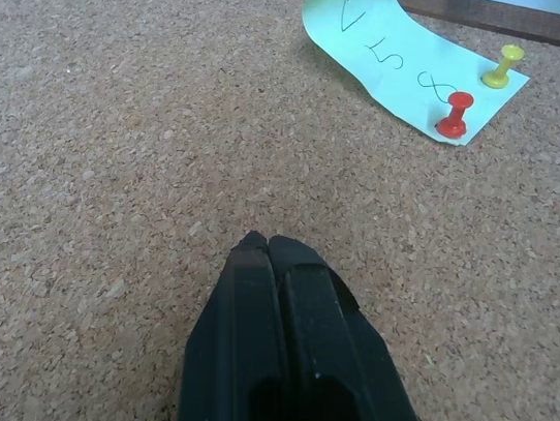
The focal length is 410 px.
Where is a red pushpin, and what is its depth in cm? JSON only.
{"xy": [452, 127], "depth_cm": 12.6}
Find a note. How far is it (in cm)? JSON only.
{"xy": [410, 68], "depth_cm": 14.5}
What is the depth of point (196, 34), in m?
0.157
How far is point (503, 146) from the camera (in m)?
0.126
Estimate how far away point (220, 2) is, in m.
0.169
